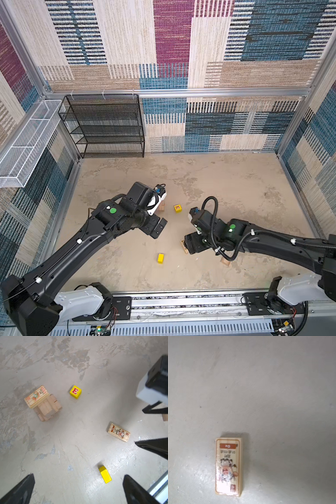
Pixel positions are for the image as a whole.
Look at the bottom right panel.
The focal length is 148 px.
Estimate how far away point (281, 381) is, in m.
0.16
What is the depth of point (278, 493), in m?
0.16
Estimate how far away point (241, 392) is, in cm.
16.9
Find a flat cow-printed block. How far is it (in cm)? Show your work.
Position in the image: (228, 466)
Endpoints: (216, 466), (241, 467)
Span in the image = sqrt((241 - 216)^2 + (467 - 466)^2) = 25 px
Actual span: about 2.9 cm
Distance = focal length * actual span / span in the image = 148 * 2.9 / 25 = 17.2 cm
